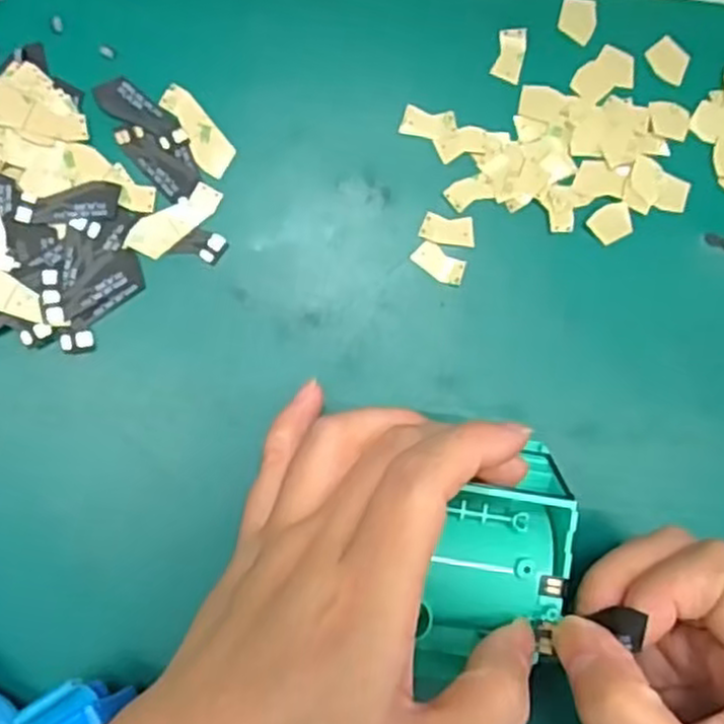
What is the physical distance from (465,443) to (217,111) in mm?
160

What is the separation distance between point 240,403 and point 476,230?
110 millimetres

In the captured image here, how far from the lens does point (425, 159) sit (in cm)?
29.2

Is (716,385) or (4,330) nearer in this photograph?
(4,330)

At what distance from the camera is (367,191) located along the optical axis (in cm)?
28.9

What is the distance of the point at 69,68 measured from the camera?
282 millimetres

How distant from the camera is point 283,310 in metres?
0.282

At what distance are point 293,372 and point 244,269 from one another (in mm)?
43

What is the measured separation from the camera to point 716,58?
0.989 ft

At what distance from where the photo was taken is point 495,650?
0.743ft

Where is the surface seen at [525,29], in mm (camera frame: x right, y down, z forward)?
(64, -129, 296)

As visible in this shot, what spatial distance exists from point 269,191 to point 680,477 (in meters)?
0.192

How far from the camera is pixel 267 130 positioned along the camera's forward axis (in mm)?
288

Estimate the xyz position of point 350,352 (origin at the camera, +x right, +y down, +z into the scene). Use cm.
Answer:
(-0.4, -0.4, 28.1)

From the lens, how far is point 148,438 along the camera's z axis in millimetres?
279

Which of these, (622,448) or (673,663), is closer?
(673,663)

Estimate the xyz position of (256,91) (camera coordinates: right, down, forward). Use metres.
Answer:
(-0.040, -0.103, 0.290)

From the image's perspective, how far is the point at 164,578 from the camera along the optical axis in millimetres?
273

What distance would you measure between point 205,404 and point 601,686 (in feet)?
0.525

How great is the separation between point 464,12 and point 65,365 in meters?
0.203
